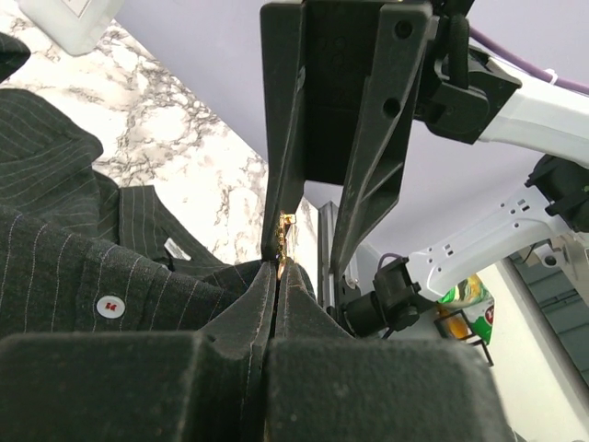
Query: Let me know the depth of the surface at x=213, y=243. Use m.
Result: The camera is 0.459 metres from the surface at x=213, y=243.
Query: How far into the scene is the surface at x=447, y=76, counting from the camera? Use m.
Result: Somewhere near 0.250 metres.
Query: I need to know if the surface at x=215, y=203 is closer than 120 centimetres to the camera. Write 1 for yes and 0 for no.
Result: 1
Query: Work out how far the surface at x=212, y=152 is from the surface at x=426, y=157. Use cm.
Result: The distance is about 42.6 centimetres.
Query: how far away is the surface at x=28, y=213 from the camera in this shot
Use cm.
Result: About 28.3 centimetres.
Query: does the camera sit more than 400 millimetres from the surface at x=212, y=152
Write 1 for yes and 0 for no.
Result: 1
